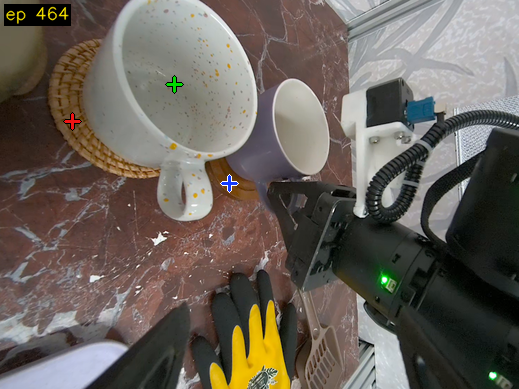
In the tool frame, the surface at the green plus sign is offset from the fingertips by 10 cm left, 7 cm up and 17 cm forward.
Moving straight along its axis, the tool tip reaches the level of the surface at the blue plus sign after 18 cm.
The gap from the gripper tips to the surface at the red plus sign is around 20 cm.
